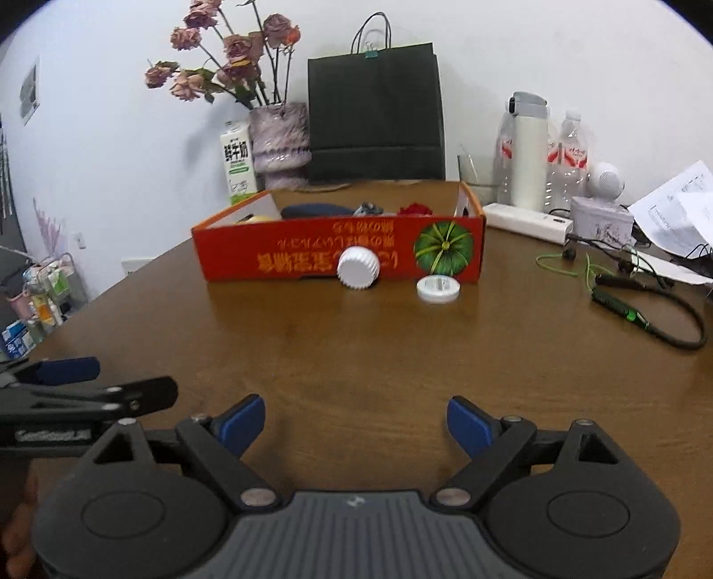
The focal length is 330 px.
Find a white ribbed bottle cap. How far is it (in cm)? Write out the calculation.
Position in the image: (359, 268)
Opposite edges: (351, 288), (365, 247)
Span in pixels = √((365 - 351)² + (288 - 247)²) = 43 px
Real span ≈ 4.3 cm
Depth = focal length · real span / span in pixels = 330 · 4.3 / 43 = 33.0 cm
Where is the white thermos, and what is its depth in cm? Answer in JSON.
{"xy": [529, 156], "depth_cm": 44.1}
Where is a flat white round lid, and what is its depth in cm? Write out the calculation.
Position in the image: (438, 290)
Opposite edges: (416, 289), (460, 289)
Span in pixels = 460 - 416 = 44 px
Real span ≈ 4.0 cm
Depth = focal length · real span / span in pixels = 330 · 4.0 / 44 = 30.0 cm
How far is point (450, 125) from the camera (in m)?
0.576
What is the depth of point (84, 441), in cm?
10.5
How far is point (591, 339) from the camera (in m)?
0.226
